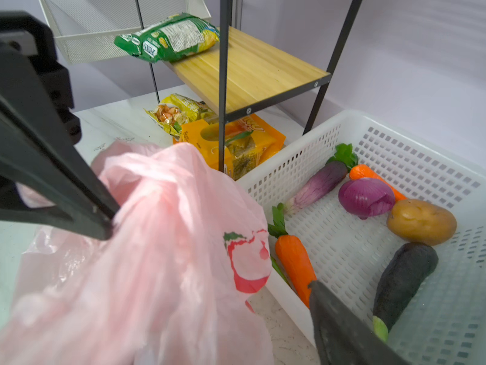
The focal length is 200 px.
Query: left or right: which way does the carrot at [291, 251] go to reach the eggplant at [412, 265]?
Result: right
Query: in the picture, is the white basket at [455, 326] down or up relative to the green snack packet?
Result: down
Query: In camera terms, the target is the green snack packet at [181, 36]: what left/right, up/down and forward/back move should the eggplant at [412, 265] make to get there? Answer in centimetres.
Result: left by 31.6cm, up by 32.3cm, forward by 6.5cm
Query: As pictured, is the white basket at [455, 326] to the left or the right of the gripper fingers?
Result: right
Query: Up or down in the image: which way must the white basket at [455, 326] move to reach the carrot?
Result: up
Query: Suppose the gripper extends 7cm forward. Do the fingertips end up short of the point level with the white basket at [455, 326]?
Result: nope
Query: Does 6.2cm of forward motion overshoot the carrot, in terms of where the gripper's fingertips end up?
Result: nope
